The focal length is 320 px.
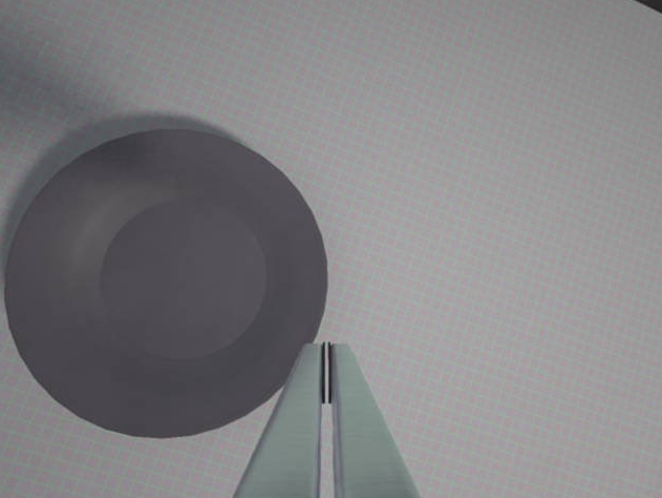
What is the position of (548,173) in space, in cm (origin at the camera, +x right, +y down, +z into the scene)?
(17.9, -6.2, 26.8)

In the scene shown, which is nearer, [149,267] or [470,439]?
[149,267]

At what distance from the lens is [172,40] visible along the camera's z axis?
23.5 cm

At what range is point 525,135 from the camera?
26.7 centimetres

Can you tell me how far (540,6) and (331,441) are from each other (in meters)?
0.39

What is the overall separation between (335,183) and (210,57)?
0.13 m

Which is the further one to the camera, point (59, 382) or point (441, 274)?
point (441, 274)

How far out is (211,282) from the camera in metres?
0.22

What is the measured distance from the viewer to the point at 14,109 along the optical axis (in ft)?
0.72

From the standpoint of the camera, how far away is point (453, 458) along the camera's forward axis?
242mm

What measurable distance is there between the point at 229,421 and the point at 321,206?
0.15 metres

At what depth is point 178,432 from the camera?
0.20 m

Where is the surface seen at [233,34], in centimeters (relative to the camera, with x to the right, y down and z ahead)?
(-7.3, -16.1, 24.1)

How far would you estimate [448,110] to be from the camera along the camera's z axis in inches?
10.22

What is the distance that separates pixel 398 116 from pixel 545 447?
281 mm

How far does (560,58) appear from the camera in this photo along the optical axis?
276 mm

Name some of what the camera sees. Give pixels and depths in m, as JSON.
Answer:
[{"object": "plate", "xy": [165, 283], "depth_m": 0.220}]

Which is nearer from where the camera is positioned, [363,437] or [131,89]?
[363,437]
